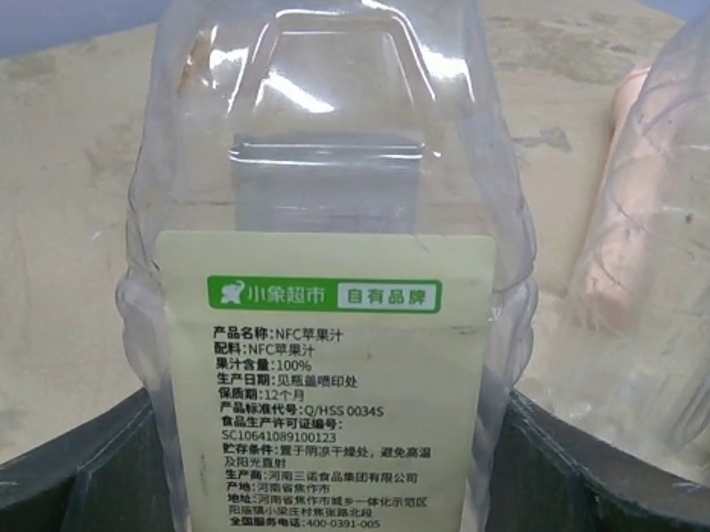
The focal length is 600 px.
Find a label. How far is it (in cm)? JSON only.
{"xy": [327, 353], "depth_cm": 9.1}
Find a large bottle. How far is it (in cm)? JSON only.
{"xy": [695, 262], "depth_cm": 17.2}
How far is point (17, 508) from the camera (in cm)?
6.7
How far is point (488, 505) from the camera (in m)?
0.124
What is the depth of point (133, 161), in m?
0.411
